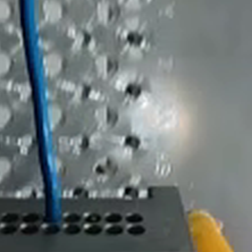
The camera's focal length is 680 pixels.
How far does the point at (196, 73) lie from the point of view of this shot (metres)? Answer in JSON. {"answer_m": 0.266}
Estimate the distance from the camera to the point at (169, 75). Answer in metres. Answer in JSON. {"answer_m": 0.264}
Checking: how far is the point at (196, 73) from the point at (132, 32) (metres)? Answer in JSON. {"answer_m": 0.030}
